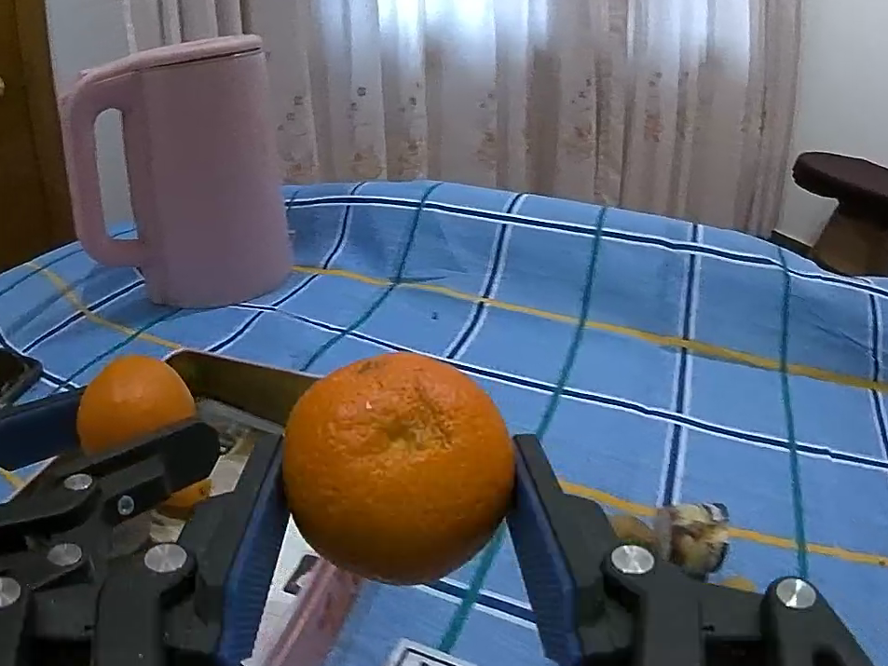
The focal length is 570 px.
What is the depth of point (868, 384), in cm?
29.8
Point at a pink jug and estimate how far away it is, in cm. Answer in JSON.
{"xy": [192, 102], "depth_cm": 39.8}
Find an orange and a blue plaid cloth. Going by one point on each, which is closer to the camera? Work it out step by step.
Orange: pixel (399, 459), depth ≈ 9.4 cm
Blue plaid cloth: pixel (674, 359), depth ≈ 36.0 cm
Depths: 9.4 < 36.0
Closer: orange
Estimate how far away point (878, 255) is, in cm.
145.1
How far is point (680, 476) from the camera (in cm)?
26.9
